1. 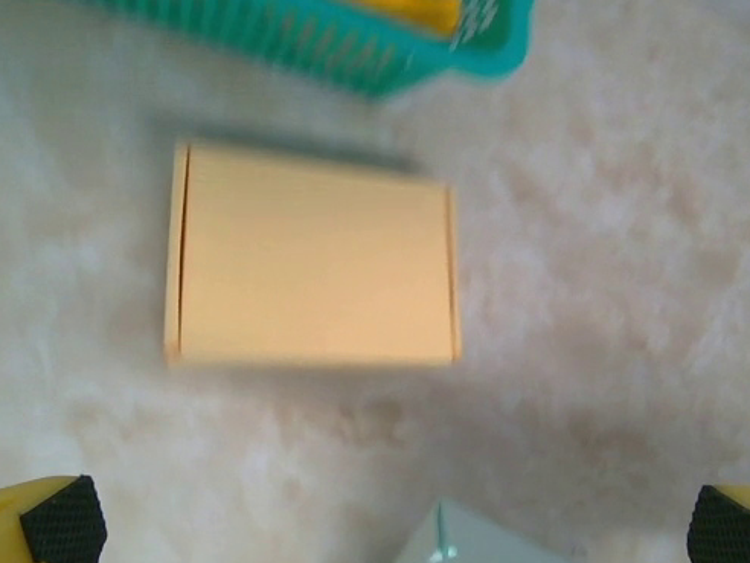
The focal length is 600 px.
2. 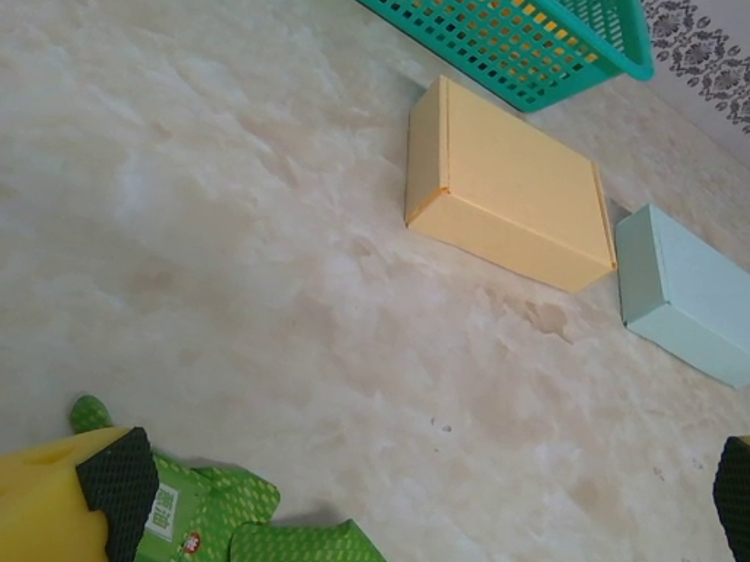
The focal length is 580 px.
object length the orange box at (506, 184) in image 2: 16.0 centimeters
